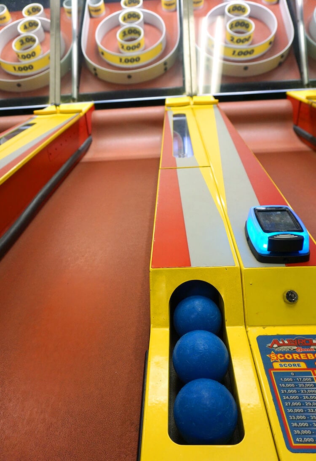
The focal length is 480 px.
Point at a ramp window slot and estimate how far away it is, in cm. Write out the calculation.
Pixel: (181, 137)
Endpoints: (178, 114), (183, 158)
Size in pixels = √((183 − 178)² + (158 − 114)²) = 44 px
Physical size ≈ 11.6 cm
Depth = focal length × physical size ÷ size in pixels = 480 × 11.6 ÷ 44 = 126.5 cm
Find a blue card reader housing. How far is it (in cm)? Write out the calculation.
Pixel: (277, 234)
Endpoints: (248, 214), (309, 258)
Size in pixels = √((309 − 248)² + (258 − 214)²) = 75 px
Physical size ≈ 10.5 cm
Depth = focal length × physical size ÷ size in pixels = 480 × 10.5 ÷ 75 = 67.2 cm
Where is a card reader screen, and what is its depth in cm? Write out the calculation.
Pixel: (277, 221)
Endpoints: (256, 215), (300, 226)
Size in pixels = √((300 − 256)² + (226 − 215)²) = 45 px
Physical size ≈ 6.6 cm
Depth = focal length × physical size ÷ size in pixels = 480 × 6.6 ÷ 45 = 70.4 cm
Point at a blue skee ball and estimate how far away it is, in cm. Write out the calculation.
Pixel: (205, 412)
Endpoints: (191, 381), (220, 443)
Size in pixels = √((220 − 191)² + (443 − 381)²) = 68 px
Physical size ≈ 7.9 cm
Depth = focal length × physical size ÷ size in pixels = 480 × 7.9 ÷ 68 = 55.8 cm
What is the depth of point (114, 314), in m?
0.833
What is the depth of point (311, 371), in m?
0.594
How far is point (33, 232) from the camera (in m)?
1.102
